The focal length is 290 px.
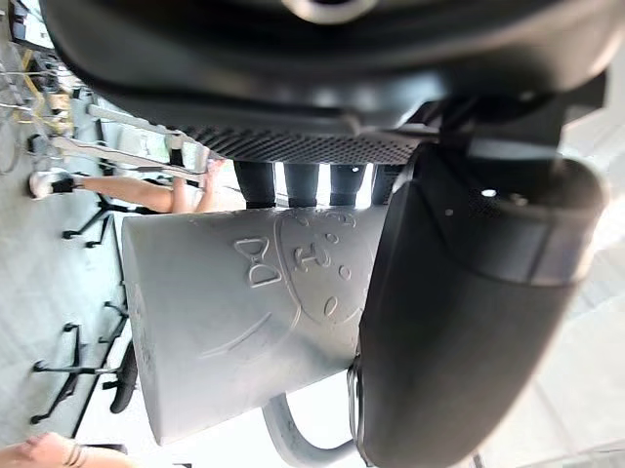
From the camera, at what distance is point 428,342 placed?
0.186 ft

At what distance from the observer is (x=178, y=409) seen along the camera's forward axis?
78mm

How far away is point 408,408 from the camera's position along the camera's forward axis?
6.5 cm

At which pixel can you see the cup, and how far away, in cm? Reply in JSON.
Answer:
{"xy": [233, 331], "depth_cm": 8.2}

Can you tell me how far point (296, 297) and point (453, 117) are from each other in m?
0.063

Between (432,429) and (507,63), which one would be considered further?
(432,429)

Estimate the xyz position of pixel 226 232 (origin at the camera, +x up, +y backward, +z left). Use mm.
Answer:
(5, -91, 31)

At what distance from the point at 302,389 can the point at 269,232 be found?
0.171 ft

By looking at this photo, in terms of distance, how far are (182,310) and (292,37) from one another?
0.226 ft

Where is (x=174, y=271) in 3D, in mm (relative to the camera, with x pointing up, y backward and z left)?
(-7, -82, 43)

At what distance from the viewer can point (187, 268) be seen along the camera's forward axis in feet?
0.273

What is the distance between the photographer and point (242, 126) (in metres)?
0.058

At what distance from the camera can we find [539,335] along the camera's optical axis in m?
0.053

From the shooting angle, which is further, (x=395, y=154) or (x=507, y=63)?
(x=395, y=154)

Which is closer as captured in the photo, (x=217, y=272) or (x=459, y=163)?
(x=459, y=163)

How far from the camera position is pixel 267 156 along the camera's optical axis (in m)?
0.084

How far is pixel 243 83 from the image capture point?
47 mm
